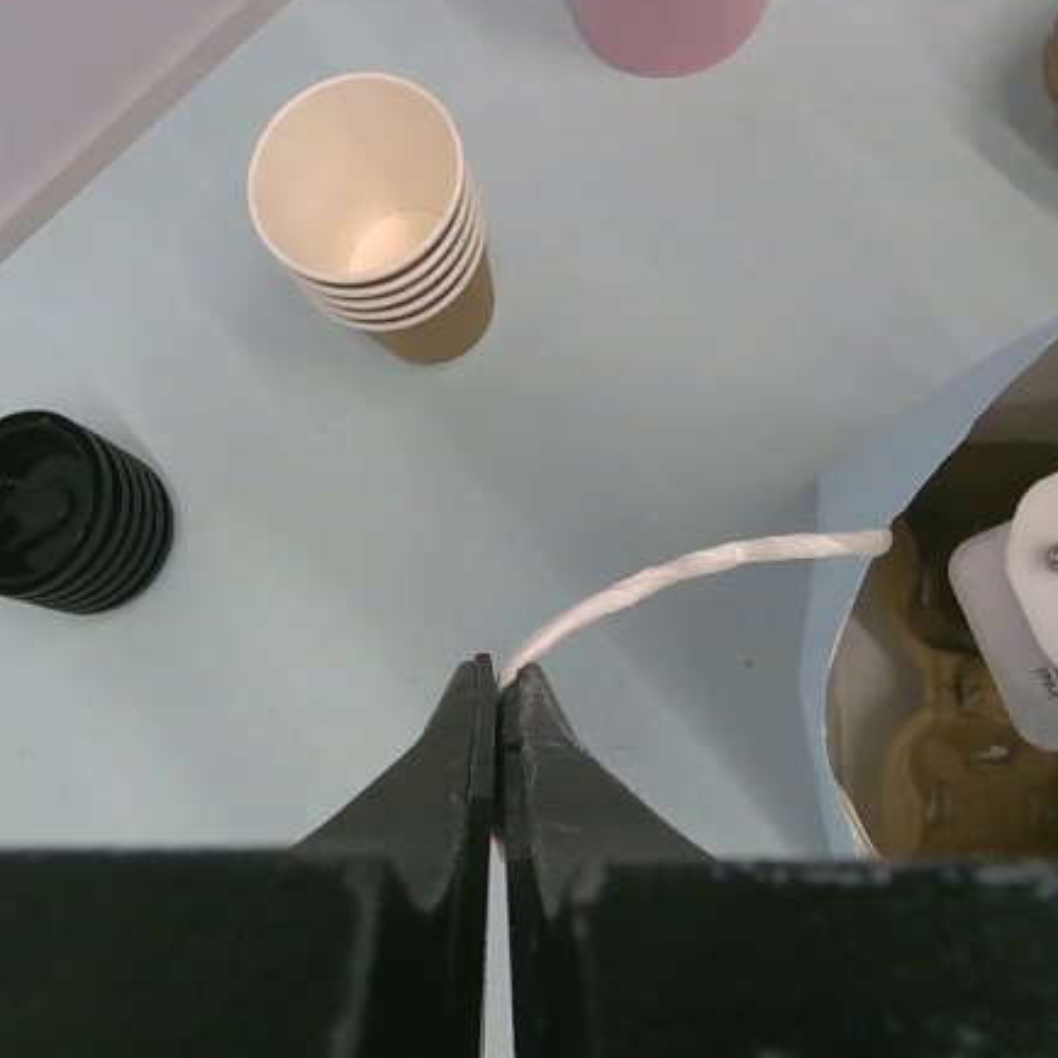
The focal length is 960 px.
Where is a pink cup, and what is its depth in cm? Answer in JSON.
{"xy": [656, 20], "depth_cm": 46.5}
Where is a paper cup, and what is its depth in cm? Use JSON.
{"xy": [359, 184], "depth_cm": 42.6}
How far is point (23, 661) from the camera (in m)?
0.514
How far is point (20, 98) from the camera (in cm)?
51.9
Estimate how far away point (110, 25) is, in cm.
52.2
